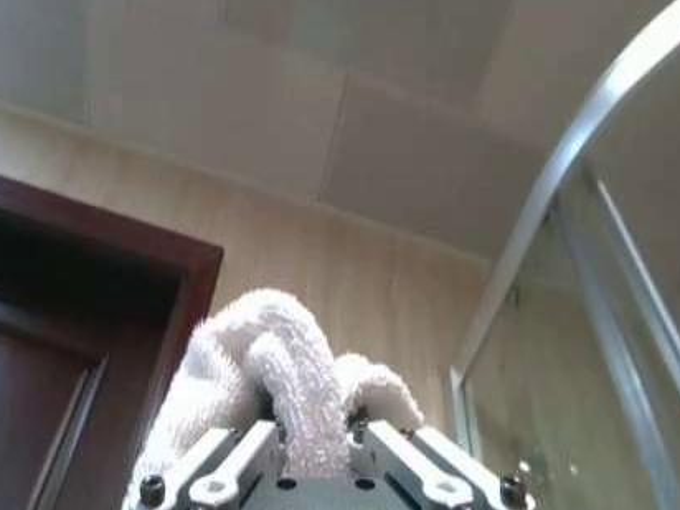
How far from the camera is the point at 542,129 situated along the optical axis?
4.256 feet

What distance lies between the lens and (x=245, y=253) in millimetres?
1260

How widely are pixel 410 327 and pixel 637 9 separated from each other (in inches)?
27.06

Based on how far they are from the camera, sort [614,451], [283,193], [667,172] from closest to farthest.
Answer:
[614,451]
[667,172]
[283,193]

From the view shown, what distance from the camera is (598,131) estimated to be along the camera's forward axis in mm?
879

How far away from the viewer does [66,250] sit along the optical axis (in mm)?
1114

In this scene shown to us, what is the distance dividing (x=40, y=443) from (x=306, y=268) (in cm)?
62.9

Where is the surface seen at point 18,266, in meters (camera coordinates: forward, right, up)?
(1.121, -0.707, -0.019)

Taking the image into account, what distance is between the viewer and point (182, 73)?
49.78 inches

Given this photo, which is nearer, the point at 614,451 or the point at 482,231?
the point at 614,451

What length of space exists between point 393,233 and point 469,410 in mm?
450

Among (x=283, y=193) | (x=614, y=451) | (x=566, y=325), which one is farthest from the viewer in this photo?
(x=283, y=193)

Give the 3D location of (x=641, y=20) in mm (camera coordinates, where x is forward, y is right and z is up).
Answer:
(1168, 619, 364)

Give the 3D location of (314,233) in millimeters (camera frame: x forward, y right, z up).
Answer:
(1377, -67, 43)

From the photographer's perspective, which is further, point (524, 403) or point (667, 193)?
point (667, 193)

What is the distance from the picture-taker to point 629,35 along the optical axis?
117.6cm

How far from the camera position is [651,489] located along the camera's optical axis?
0.624 meters

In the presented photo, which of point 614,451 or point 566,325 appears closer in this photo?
point 614,451

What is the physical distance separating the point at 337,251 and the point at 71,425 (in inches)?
26.71

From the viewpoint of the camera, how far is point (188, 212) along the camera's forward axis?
1.291 m

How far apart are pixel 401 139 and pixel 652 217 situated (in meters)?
0.564

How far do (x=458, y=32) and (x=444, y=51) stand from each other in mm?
42

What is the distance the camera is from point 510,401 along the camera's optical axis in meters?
1.024
